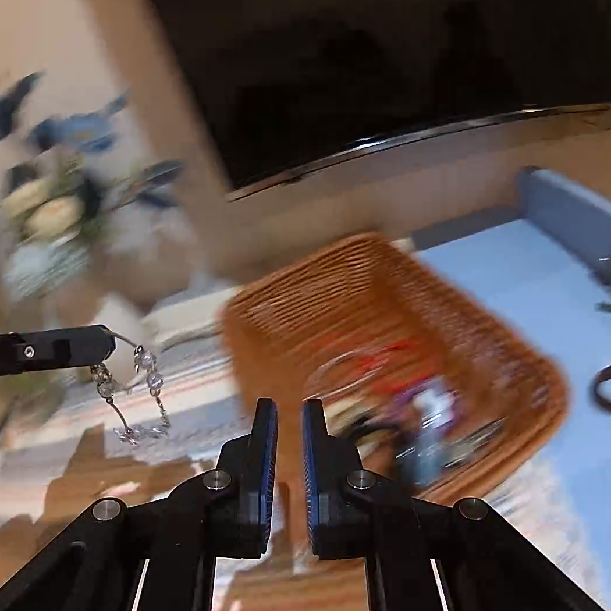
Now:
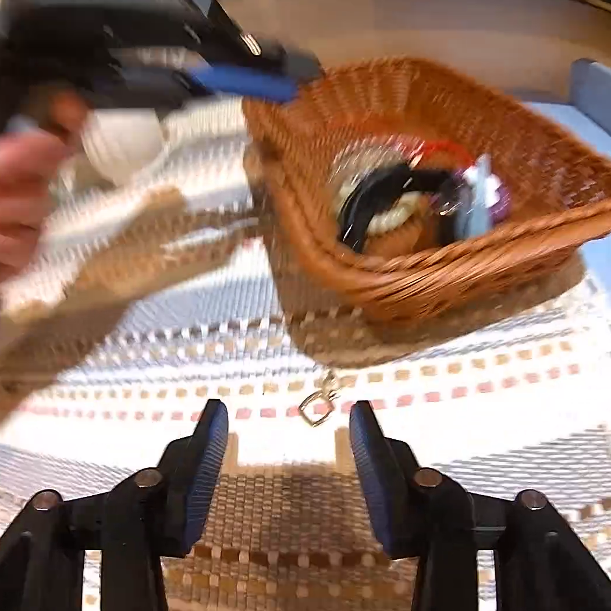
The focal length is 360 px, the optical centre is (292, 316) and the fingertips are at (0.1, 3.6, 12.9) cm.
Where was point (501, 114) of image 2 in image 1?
[454, 308]
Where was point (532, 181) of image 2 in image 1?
[484, 376]
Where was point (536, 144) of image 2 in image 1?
[486, 341]
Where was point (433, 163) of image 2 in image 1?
[394, 372]
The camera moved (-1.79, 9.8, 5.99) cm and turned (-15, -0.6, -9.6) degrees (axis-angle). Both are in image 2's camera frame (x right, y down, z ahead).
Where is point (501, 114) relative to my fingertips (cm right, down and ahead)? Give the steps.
In image 1: (454, 308)
Lens distortion: too large to triangulate
Depth ≈ 20.7 cm
Right of the camera ≈ 16.0 cm
Down from the camera ≈ -15.3 cm
Offset = (right, down, depth) - fingertips = (16.0, -15.3, 20.7) - (0.1, 3.6, 12.9) = (15.9, -18.9, 7.8) cm
Between the fingers? no
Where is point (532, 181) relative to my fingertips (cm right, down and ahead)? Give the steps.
In image 1: (484, 376)
Lens distortion: too large to triangulate
Depth ≈ 19.4 cm
Right of the camera ≈ 16.6 cm
Down from the camera ≈ -9.3 cm
Offset = (right, down, depth) - fingertips = (16.6, -9.3, 19.4) - (0.1, 3.6, 12.9) = (16.5, -12.9, 6.5) cm
Between the fingers? no
